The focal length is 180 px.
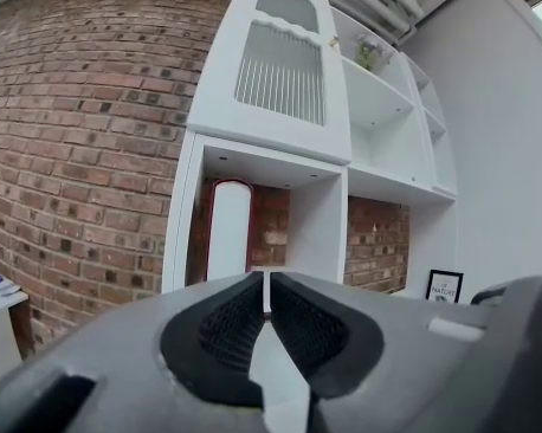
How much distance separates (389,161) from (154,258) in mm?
888

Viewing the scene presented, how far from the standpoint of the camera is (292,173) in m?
0.358

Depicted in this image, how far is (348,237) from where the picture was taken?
2.333ft

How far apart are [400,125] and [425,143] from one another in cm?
12.9

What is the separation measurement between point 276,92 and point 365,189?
0.425 metres

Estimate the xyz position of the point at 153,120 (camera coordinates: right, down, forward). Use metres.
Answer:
(-0.387, -0.302, 0.461)

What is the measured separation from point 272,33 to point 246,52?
0.358 ft

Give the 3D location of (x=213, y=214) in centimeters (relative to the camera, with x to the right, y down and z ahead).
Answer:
(-7.1, -0.1, 21.7)

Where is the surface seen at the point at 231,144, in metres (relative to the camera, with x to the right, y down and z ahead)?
(-0.061, -0.109, 0.255)

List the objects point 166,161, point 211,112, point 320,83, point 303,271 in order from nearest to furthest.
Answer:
point 211,112 < point 320,83 < point 303,271 < point 166,161

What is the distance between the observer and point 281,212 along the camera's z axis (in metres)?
0.612

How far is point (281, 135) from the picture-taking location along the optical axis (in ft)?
0.876

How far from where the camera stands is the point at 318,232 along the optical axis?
38.6 cm

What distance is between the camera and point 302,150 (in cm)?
28.8

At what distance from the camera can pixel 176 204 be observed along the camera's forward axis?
229 millimetres

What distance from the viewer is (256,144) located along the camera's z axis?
269 millimetres

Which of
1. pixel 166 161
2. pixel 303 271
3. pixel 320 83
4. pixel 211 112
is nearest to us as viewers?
pixel 211 112

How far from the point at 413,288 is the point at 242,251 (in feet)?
3.129

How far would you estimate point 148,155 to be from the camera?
46.3cm

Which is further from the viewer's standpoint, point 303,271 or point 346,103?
point 303,271

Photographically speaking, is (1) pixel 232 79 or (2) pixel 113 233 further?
(2) pixel 113 233

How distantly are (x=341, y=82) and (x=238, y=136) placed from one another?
28.7 cm

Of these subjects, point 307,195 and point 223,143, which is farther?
point 307,195
